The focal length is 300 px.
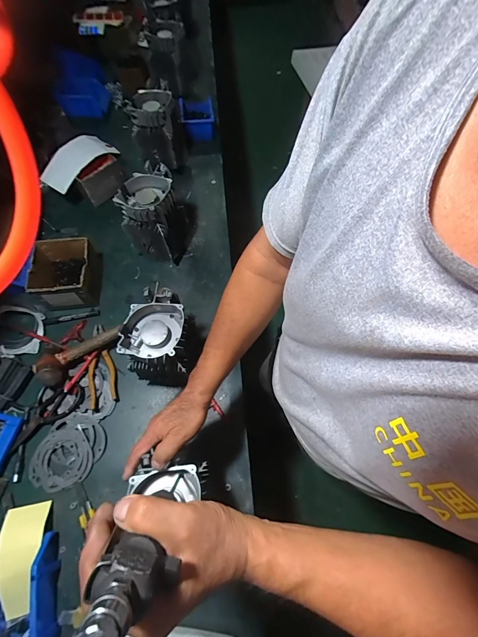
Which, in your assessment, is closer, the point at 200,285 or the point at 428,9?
the point at 428,9

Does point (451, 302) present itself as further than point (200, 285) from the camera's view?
No

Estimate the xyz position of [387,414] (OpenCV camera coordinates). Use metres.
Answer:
(0.108, 0.070, 0.215)

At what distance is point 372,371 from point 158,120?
3.147 ft

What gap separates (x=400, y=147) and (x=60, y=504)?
0.795 metres

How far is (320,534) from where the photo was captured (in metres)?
0.274

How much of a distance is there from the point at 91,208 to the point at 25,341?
0.480 meters

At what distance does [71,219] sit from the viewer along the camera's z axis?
3.124ft

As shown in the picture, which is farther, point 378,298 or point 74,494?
point 74,494

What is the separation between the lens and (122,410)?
2.266ft

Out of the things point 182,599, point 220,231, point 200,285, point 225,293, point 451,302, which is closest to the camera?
point 451,302

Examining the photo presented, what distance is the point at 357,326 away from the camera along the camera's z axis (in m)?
0.213

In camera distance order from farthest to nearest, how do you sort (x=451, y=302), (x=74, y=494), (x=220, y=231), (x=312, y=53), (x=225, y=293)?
(x=312, y=53) → (x=220, y=231) → (x=74, y=494) → (x=225, y=293) → (x=451, y=302)

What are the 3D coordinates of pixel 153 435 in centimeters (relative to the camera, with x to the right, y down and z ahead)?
(-12.9, 17.6, 45.0)

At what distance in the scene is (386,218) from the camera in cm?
18.6

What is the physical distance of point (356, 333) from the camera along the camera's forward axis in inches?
8.37

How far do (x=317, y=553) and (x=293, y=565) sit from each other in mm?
23

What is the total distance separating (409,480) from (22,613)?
2.374ft

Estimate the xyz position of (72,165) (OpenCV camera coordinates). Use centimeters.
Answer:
(-51.7, -47.5, 92.3)

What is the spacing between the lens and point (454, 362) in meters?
0.163

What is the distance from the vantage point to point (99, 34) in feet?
4.856

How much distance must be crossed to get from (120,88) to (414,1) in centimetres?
158.8

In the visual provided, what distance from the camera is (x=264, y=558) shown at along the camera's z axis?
0.790 ft
